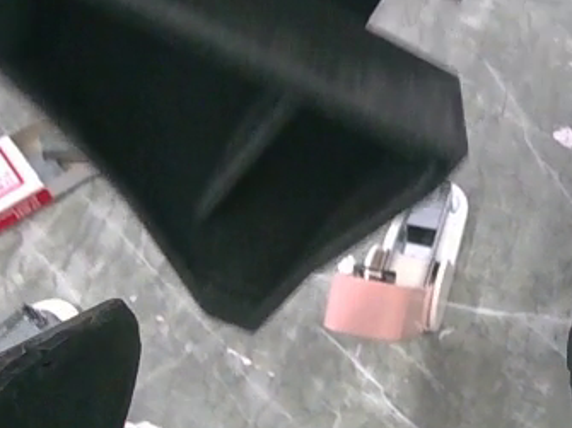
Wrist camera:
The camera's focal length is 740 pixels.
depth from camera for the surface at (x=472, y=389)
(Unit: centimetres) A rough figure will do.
24 centimetres
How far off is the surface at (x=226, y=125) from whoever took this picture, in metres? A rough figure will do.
0.12 metres
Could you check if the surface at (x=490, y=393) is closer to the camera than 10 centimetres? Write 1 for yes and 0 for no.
0
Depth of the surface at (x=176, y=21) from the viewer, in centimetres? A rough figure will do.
9 centimetres
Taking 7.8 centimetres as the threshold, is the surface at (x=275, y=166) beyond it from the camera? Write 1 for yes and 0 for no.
1
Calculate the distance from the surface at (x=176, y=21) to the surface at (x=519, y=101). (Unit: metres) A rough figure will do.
0.25 metres
